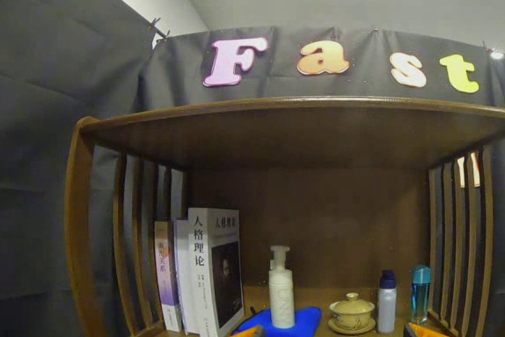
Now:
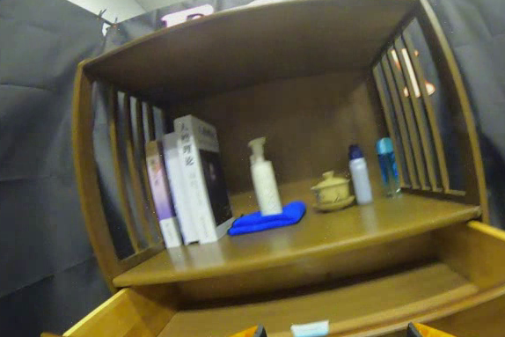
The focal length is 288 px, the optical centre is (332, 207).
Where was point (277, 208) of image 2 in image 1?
[289, 322]
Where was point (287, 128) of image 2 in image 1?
[319, 225]
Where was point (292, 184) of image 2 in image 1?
[312, 289]
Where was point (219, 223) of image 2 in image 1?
[224, 322]
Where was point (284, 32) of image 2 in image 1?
[337, 132]
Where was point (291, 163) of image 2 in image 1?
[316, 264]
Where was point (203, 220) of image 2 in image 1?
[207, 321]
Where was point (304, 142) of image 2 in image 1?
[335, 243]
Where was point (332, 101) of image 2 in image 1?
[377, 202]
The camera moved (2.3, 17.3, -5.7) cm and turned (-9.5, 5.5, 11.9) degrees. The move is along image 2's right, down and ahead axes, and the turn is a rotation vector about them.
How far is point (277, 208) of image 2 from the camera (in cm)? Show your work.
Same point in image 1: (289, 322)
Lens distortion: too large to triangulate
Estimated depth ≈ 58.1 cm
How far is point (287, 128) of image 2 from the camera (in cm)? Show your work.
Same point in image 1: (319, 225)
Lens distortion: too large to triangulate
Estimated depth ≈ 66.2 cm
